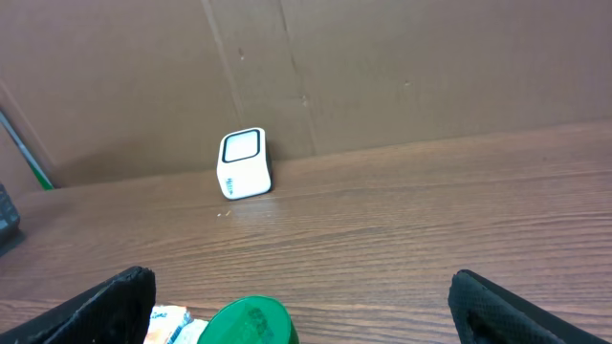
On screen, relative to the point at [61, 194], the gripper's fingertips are lower.
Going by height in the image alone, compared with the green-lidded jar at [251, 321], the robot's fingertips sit higher.
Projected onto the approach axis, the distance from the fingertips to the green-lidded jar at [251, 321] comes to 0.070 metres.
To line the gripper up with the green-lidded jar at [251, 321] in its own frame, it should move 0.034 metres to the left and 0.102 metres down.
